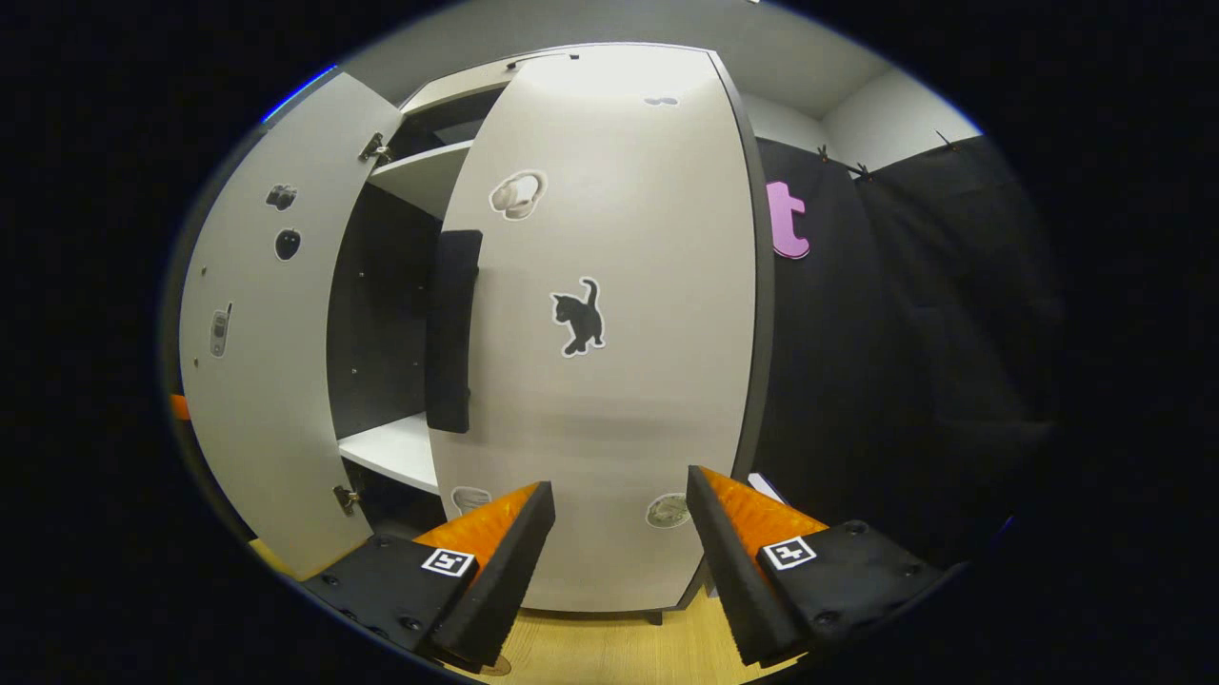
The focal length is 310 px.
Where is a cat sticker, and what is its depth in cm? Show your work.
Location: (577, 312)
Edges: (553, 321), (601, 314)
Size in the image = sqrt((601 - 553)**2 + (321 - 314)**2) = 49 px
Real size ~ 3.6 cm
Distance from the camera = focal length * real size / size in the image = 310 * 3.6 / 49 = 22.8 cm
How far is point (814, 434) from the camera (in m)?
0.70
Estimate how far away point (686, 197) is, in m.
0.22
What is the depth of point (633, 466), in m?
0.23
